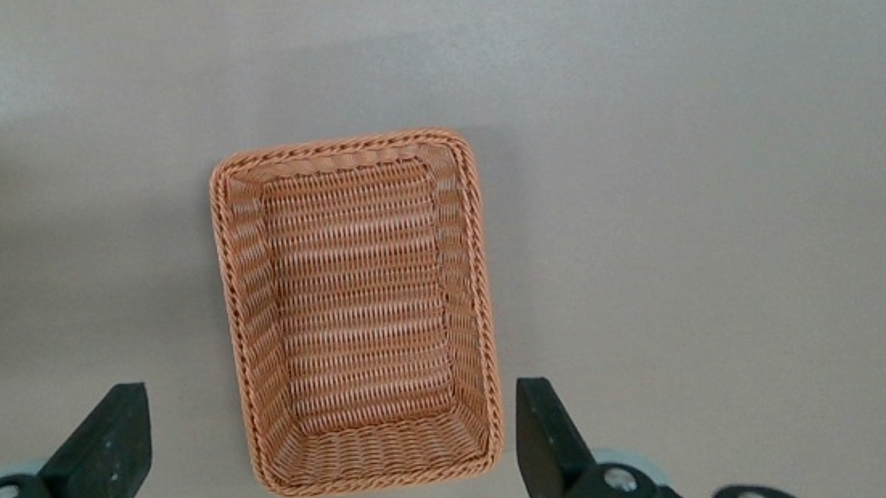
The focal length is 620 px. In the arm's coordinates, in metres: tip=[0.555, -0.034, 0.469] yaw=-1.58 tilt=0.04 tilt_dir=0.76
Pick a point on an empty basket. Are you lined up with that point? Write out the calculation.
Empty basket: pixel (340, 148)
Spot straight below the gripper: (372, 184)
Error right in the image ≈ -0.028 m
Error up in the image ≈ 0.039 m
Image right, in the arm's axes = (cos(yaw), sin(yaw)) = (cos(-1.58), sin(-1.58)) = (-0.009, -1.000)
Image up, in the arm's axes = (-sin(yaw), cos(yaw)) = (1.000, -0.009)
Move = error right × image right + error up × image up = -0.028 × (-0.009, -1.000) + 0.039 × (1.000, -0.009) = (0.039, 0.028) m
Target = tip + move = (0.555, -0.034) + (0.039, 0.028) = (0.594, -0.006) m
Distance to move = √(0.039² + 0.028²) = 0.048 m
Lined up (within 0.02 m)? 0.048 ≥ 0.02, so no
